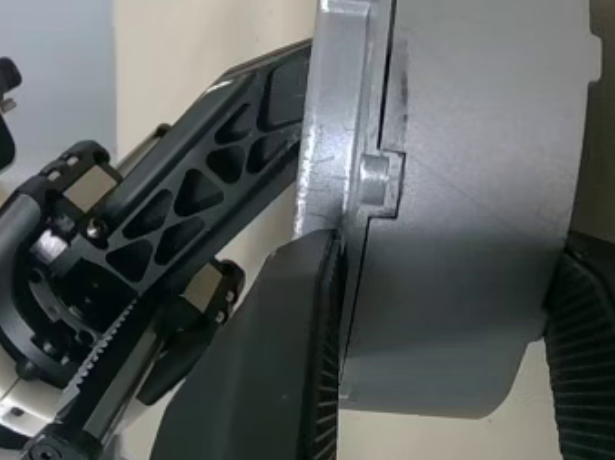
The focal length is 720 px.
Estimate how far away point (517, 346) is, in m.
0.092
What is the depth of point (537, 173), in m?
0.084
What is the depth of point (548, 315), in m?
0.089
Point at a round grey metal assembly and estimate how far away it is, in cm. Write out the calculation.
Location: (452, 77)
Edges: (304, 121), (579, 159)
Size in the image = √((579 - 304)² + (159 - 121)²) = 278 px
Real size ≈ 3.4 cm
Distance from the camera = focal length × real size / size in the image = 720 × 3.4 / 278 = 8.8 cm
